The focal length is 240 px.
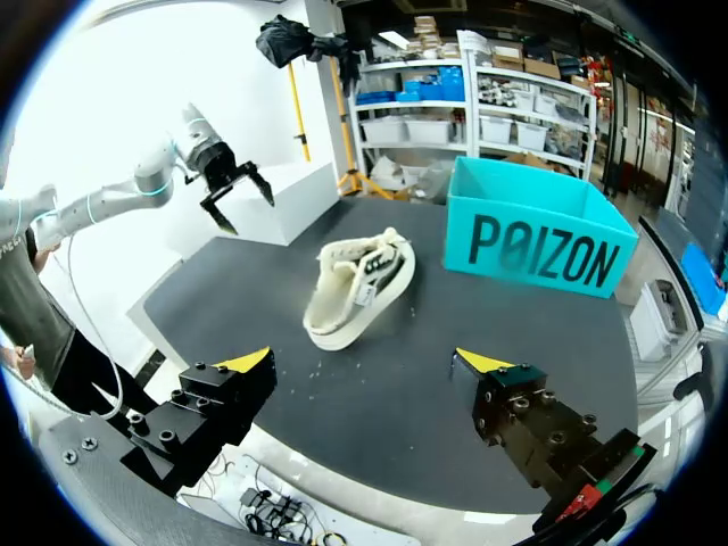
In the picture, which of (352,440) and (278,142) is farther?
(278,142)

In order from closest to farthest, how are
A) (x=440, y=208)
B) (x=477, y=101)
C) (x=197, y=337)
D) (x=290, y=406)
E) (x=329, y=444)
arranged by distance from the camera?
(x=329, y=444)
(x=290, y=406)
(x=197, y=337)
(x=440, y=208)
(x=477, y=101)

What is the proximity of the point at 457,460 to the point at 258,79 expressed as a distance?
233.9 cm

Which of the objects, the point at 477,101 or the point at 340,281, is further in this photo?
the point at 477,101

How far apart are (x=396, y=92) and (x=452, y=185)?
2.185 metres

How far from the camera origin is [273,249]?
0.604 m

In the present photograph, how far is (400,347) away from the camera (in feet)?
1.114

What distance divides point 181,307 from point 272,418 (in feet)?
1.341

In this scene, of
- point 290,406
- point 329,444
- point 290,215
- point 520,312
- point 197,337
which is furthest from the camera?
point 290,215

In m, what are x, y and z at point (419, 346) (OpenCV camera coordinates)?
(0.078, 0.112, 0.336)

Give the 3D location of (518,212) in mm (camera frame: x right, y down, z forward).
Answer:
(241, -92, 319)

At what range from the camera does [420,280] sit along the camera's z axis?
0.444 m

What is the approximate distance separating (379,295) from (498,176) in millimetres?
456

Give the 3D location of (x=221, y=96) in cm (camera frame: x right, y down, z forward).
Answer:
(-103.3, -124.2, 114.1)

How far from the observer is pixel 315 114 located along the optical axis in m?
2.037

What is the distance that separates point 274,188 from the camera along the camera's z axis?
58.2 centimetres

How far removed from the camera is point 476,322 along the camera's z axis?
1.151ft

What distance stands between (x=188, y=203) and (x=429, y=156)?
7.479 feet

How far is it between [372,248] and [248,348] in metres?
0.281

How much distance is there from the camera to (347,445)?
0.773 feet

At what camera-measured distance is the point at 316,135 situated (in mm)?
2201

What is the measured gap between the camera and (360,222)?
650 mm

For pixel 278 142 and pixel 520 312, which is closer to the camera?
pixel 520 312
